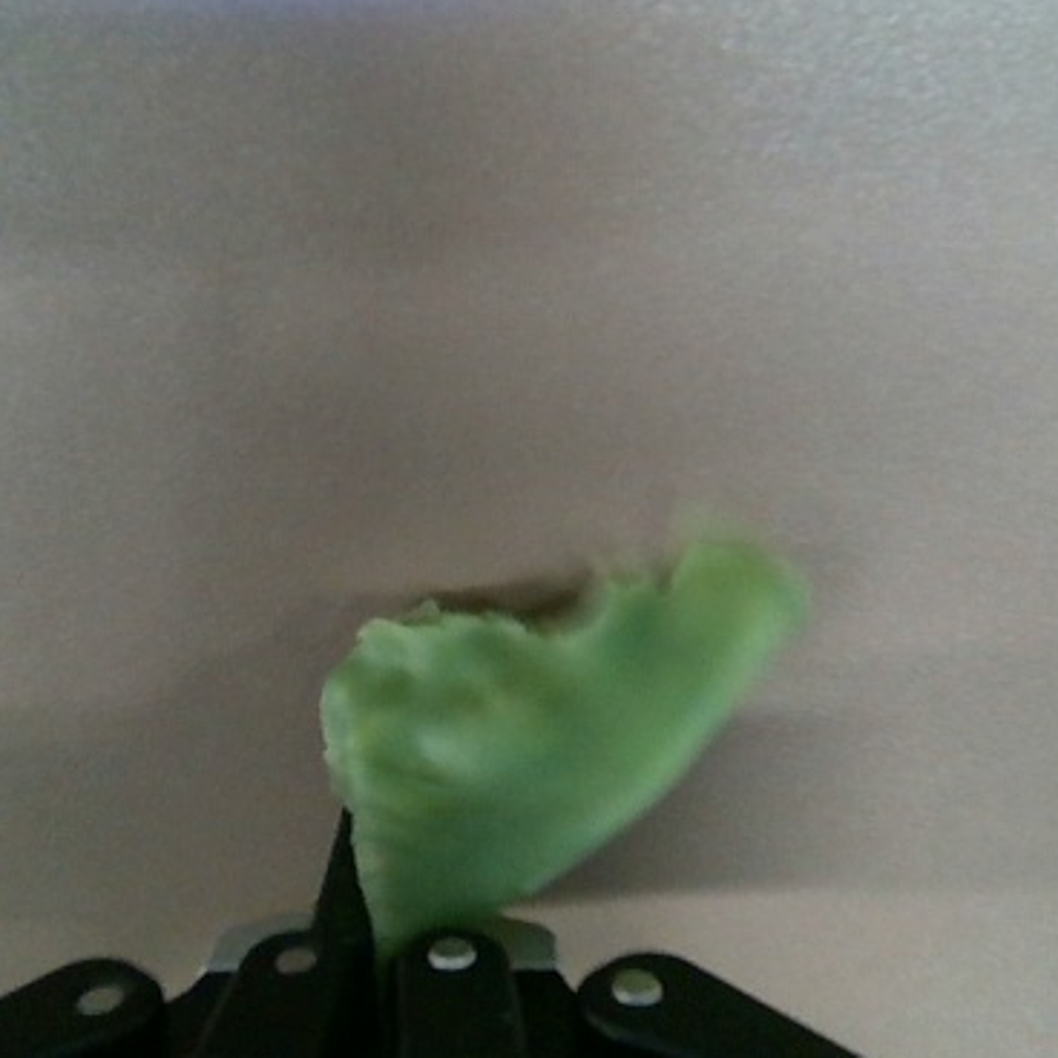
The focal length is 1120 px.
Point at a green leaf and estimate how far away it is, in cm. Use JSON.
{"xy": [541, 740], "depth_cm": 13.4}
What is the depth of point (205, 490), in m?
0.14
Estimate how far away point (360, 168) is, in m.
0.12
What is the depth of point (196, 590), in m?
0.14
